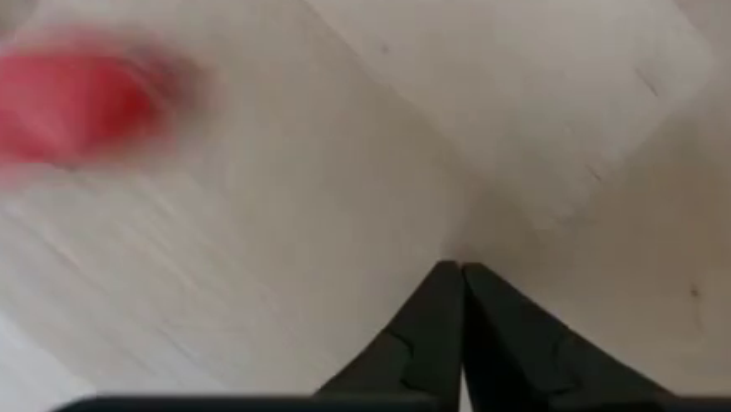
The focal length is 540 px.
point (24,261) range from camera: 11 cm
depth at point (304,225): 10 cm
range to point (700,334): 10 cm
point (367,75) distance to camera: 10 cm
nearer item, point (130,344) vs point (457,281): point (457,281)
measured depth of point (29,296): 12 cm
